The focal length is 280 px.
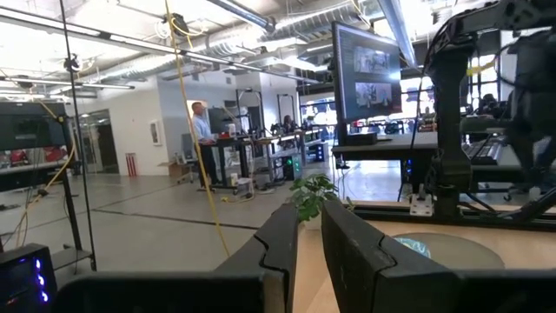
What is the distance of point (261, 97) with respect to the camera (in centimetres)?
555.8

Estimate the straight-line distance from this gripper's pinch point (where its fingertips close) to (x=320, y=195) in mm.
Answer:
592

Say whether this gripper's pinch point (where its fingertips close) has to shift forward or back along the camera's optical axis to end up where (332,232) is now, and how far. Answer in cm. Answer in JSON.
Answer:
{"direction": "back", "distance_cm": 2.3}

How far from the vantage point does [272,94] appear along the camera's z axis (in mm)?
5705

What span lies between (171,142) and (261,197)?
2.841 meters

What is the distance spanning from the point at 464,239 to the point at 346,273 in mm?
590

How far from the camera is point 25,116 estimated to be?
6.971 feet

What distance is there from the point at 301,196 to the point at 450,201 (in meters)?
0.348

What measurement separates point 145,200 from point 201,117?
5.387 feet

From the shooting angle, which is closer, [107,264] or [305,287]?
[305,287]

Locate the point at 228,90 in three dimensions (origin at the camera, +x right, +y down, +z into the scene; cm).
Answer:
(-106.7, -139.7, 574.9)

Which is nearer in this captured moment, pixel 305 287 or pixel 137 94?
pixel 305 287

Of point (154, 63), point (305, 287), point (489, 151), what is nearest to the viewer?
point (305, 287)

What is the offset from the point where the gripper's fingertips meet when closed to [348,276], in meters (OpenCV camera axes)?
(0.008, 0.012, -0.036)

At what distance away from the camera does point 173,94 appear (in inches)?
233.54

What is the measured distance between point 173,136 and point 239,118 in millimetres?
1943

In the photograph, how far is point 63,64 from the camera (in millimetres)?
4804

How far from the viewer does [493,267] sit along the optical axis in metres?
0.454

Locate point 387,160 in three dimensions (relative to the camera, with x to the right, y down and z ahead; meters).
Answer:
(0.444, 0.005, 1.158)

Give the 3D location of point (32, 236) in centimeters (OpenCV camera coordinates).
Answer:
(-278.6, 87.3, 312.9)

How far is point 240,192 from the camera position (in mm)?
4474

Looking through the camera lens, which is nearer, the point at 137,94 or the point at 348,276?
the point at 348,276

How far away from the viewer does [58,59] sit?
15.540ft

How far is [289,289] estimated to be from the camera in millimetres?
71

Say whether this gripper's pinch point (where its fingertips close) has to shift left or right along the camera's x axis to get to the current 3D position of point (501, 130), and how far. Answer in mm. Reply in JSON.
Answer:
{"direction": "right", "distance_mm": 310}

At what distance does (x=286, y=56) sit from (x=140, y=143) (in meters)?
3.506

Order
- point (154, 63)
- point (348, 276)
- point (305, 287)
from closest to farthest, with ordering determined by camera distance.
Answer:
point (348, 276) < point (305, 287) < point (154, 63)
